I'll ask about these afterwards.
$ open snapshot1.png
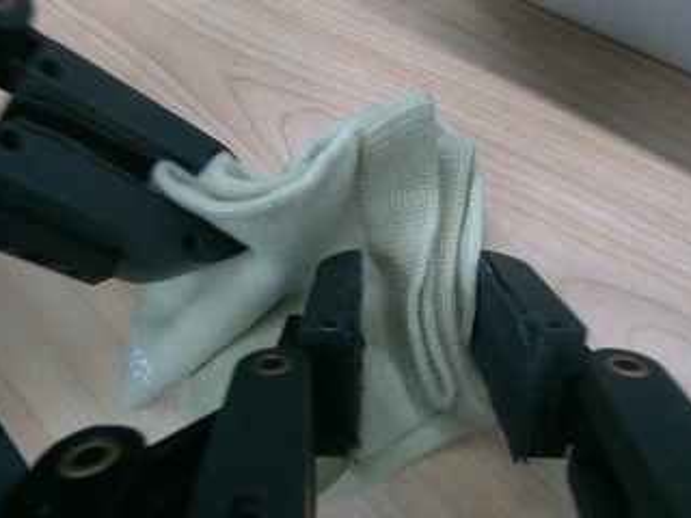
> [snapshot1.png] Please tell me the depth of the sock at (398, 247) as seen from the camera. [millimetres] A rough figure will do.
88
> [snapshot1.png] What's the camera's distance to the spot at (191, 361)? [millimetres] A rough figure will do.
102
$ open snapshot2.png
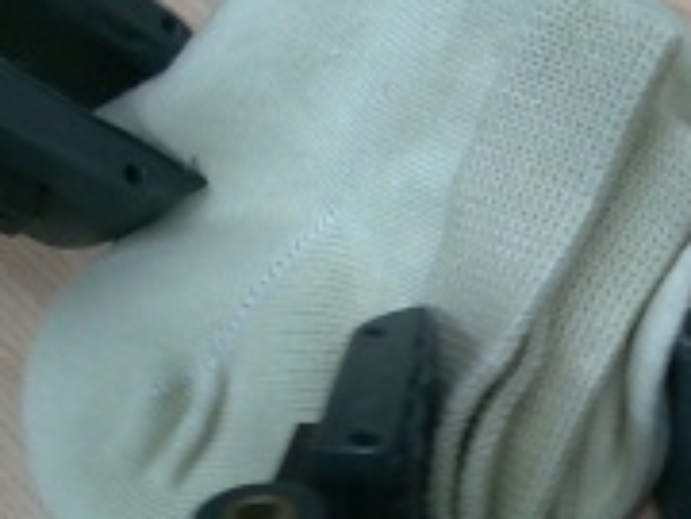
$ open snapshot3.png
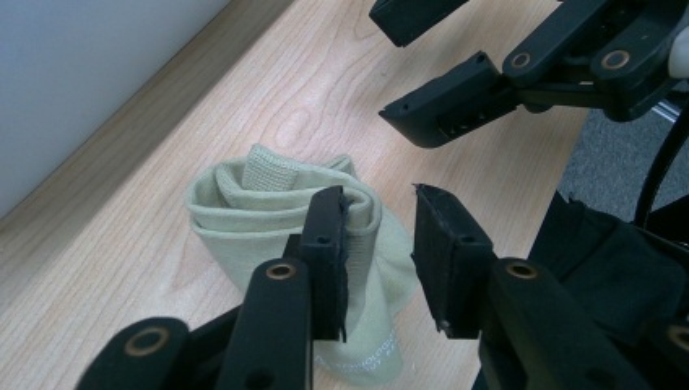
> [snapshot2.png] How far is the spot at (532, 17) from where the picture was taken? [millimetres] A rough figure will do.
90
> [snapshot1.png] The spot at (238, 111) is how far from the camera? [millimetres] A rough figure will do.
161
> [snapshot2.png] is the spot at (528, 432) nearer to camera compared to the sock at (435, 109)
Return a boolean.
true
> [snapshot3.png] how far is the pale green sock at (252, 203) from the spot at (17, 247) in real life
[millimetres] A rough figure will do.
109
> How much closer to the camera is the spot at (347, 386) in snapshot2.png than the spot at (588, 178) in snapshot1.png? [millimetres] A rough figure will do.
43
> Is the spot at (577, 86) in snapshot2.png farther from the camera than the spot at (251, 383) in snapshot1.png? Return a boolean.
true
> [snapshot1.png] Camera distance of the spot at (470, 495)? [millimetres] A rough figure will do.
106
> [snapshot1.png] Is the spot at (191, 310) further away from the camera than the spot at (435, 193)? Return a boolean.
true
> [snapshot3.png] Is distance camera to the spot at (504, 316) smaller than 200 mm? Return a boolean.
true
